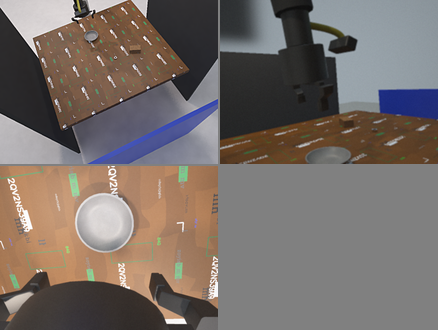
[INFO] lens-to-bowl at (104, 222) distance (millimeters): 225
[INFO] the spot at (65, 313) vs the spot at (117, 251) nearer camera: spot at (65, 313)
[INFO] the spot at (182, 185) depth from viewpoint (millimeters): 202
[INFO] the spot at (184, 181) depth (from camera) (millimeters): 200
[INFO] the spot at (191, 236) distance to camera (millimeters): 225
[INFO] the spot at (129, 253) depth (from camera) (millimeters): 243
